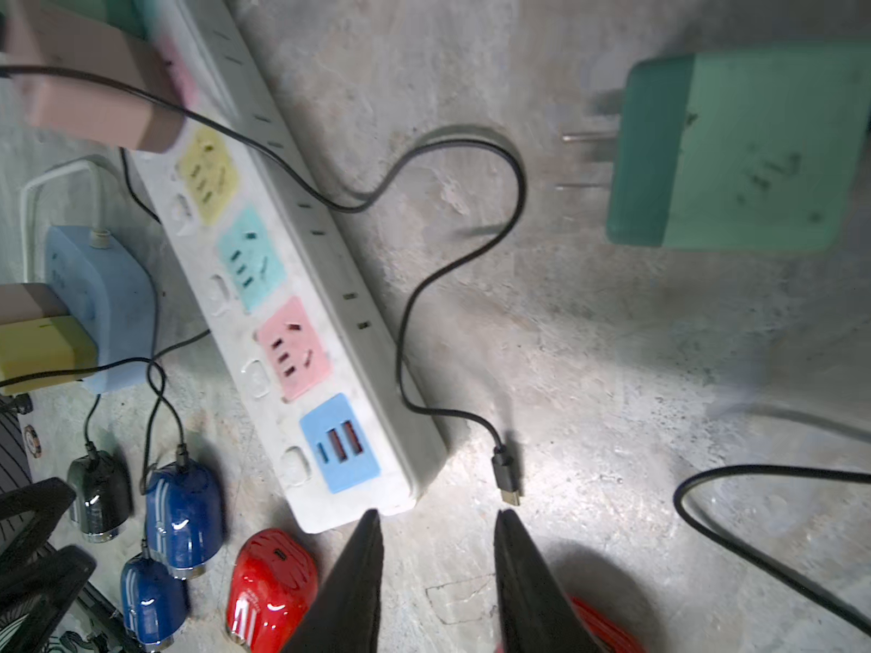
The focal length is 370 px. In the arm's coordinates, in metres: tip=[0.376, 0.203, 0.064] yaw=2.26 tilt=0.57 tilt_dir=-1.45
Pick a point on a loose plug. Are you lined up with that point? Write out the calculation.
Loose plug: pixel (505, 480)
Spot straight below the gripper: (506, 433)
Gap right in the image ≈ 0.002 m
Gap up in the image ≈ -0.016 m
Image right, in the arm's axes = (cos(yaw), sin(yaw)) = (cos(2.26), sin(2.26)) = (-0.636, 0.772)
Image up, in the arm's axes = (-sin(yaw), cos(yaw)) = (-0.772, -0.636)
Move = gap right × image right + gap up × image up = 0.002 × (-0.636, 0.772) + (-0.016) × (-0.772, -0.636) = (0.011, 0.012) m
Goal = tip + move = (0.376, 0.203) + (0.011, 0.012) = (0.387, 0.215) m
Distance to move = √(0.011² + 0.012²) = 0.016 m
Lined up (within 0.02 m)? 0.016 < 0.02, so yes
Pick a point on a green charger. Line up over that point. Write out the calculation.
Green charger: pixel (743, 147)
Spot straight below the gripper: (506, 433)
Gap right in the image ≈ 0.060 m
Gap up in the image ≈ 0.088 m
Image right, in the arm's axes = (cos(yaw), sin(yaw)) = (cos(2.26), sin(2.26)) = (-0.636, 0.772)
Image up, in the arm's axes = (-sin(yaw), cos(yaw)) = (-0.772, -0.636)
Move = gap right × image right + gap up × image up = 0.060 × (-0.636, 0.772) + 0.088 × (-0.772, -0.636) = (-0.106, -0.010) m
Goal = tip + move = (0.376, 0.203) + (-0.106, -0.010) = (0.270, 0.193) m
Distance to move = √((-0.106)² + (-0.010)²) = 0.106 m
Lined up before the move (within 0.02 m)? 0.106 ≥ 0.02, so no
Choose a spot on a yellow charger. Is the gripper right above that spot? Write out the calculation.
Yellow charger: pixel (36, 347)
Spot straight below the gripper: (506, 433)
Gap right in the image ≈ -0.287 m
Gap up in the image ≈ 0.012 m
Image right, in the arm's axes = (cos(yaw), sin(yaw)) = (cos(2.26), sin(2.26)) = (-0.636, 0.772)
Image up, in the arm's axes = (-sin(yaw), cos(yaw)) = (-0.772, -0.636)
Move = gap right × image right + gap up × image up = -0.287 × (-0.636, 0.772) + 0.012 × (-0.772, -0.636) = (0.173, -0.229) m
Goal = tip + move = (0.376, 0.203) + (0.173, -0.229) = (0.549, -0.026) m
Distance to move = √(0.173² + (-0.229)²) = 0.287 m
Lined up (within 0.02 m)? 0.287 ≥ 0.02, so no
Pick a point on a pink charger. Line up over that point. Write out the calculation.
Pink charger: pixel (8, 305)
Spot straight below the gripper: (506, 433)
Gap right in the image ≈ -0.315 m
Gap up in the image ≈ 0.035 m
Image right, in the arm's axes = (cos(yaw), sin(yaw)) = (cos(2.26), sin(2.26)) = (-0.636, 0.772)
Image up, in the arm's axes = (-sin(yaw), cos(yaw)) = (-0.772, -0.636)
Move = gap right × image right + gap up × image up = -0.315 × (-0.636, 0.772) + 0.035 × (-0.772, -0.636) = (0.173, -0.265) m
Goal = tip + move = (0.376, 0.203) + (0.173, -0.265) = (0.549, -0.062) m
Distance to move = √(0.173² + (-0.265)²) = 0.316 m
Lined up before the move (within 0.02 m)? 0.316 ≥ 0.02, so no
